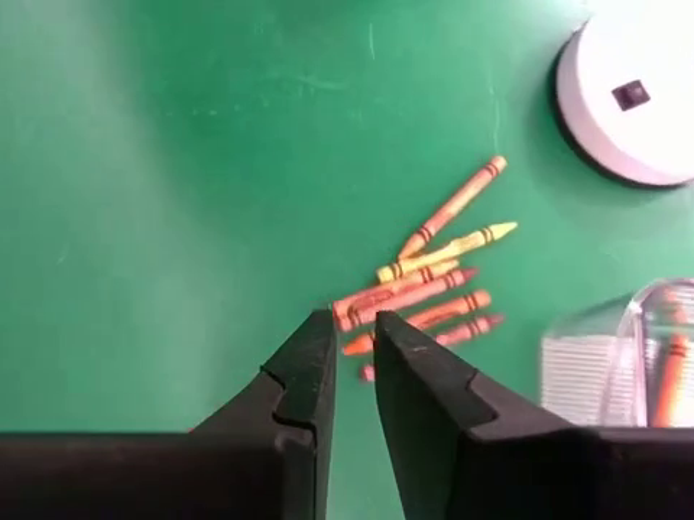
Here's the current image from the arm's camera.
Depth to the surface at (487, 57), please.
[1] 32 cm [2] 16 cm
1
What's the z-distance of the surface at (574, 26) from the camera?
[1] 15 cm [2] 72 cm [3] 33 cm [4] 159 cm
3
Find out if the surface at (61, 265) is farther than 10 cm from the camera
[1] No [2] Yes
2
Let me know the depth of the surface at (133, 292).
[1] 71 cm [2] 43 cm [3] 116 cm [4] 26 cm
4
Tell me if the surface at (182, 187) is nearer to the camera than 64 cm.
[1] Yes [2] No
1
How far is the surface at (61, 265) from the surface at (675, 81)?
[1] 123 cm [2] 69 cm [3] 221 cm [4] 38 cm
4
